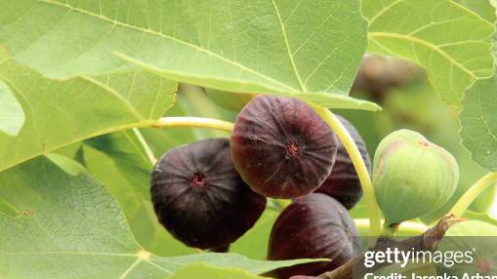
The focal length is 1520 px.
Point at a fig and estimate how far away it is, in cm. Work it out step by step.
Position in the image: (203, 195)
Endpoints: (166, 153), (239, 236)
Apparent size = √((239 - 166)² + (236 - 153)²) = 111 px
Physical size ≈ 4.8 cm
Distance = focal length · physical size / apparent size = 1520 · 4.8 / 111 = 65.7 cm
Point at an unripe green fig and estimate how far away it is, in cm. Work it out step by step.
Position in the image: (412, 176)
Endpoints: (408, 219), (416, 133)
Apparent size = √((416 - 408)² + (219 - 133)²) = 86 px
Physical size ≈ 3.5 cm
Distance = focal length · physical size / apparent size = 1520 · 3.5 / 86 = 61.9 cm
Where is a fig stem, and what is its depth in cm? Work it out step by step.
Position in the image: (357, 167)
Endpoints: (327, 108), (381, 233)
Apparent size = √((381 - 327)² + (233 - 108)²) = 136 px
Physical size ≈ 5.6 cm
Distance = focal length · physical size / apparent size = 1520 · 5.6 / 136 = 62.6 cm
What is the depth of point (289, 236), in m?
0.659
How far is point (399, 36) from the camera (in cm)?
71.0
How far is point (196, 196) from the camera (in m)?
0.654
